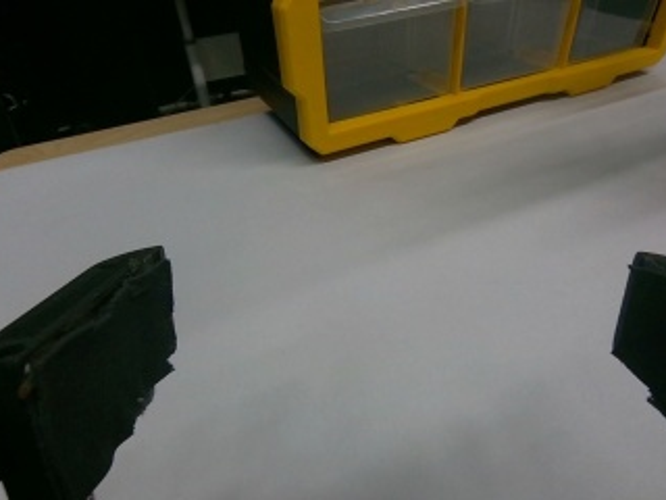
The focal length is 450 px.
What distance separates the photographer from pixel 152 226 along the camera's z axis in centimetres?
29.7

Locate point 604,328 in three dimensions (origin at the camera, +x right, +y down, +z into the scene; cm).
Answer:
(12.8, 3.7, 20.6)

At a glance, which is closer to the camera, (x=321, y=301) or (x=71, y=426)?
(x=71, y=426)

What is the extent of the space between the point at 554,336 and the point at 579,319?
0.72 inches

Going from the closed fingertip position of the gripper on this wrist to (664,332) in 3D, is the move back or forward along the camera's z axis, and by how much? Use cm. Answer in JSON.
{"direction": "back", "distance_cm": 3.8}

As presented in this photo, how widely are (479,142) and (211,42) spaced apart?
1.27 m

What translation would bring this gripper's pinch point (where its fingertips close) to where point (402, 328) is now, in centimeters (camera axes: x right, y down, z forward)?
(1.9, 3.0, 10.4)

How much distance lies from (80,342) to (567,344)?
0.657 feet

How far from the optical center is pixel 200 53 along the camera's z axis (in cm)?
140.3

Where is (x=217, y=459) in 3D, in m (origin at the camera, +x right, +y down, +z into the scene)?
(-0.044, 0.080, 0.174)

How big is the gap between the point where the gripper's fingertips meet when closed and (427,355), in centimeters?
10.2

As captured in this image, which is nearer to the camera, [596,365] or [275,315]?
[596,365]

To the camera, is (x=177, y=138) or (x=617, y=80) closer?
(x=177, y=138)

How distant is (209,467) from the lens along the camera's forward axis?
17.2 centimetres

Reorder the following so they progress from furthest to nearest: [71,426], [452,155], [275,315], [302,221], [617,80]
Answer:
[617,80], [452,155], [302,221], [275,315], [71,426]

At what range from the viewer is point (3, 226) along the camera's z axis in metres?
0.31

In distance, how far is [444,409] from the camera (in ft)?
0.60

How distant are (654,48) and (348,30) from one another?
1.120ft

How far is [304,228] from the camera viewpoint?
0.934ft

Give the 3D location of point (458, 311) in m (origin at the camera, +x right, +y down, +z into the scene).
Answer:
(0.063, 0.030, 0.222)

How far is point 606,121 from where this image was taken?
0.37 metres

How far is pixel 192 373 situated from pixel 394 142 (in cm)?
24.2

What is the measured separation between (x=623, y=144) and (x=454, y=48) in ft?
0.50

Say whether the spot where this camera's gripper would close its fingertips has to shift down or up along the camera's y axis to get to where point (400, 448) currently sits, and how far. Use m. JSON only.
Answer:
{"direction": "down", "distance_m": 0.068}

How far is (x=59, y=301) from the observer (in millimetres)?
70

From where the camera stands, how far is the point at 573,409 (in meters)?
0.18

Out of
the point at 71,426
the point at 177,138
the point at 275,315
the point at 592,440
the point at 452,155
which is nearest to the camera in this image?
the point at 71,426
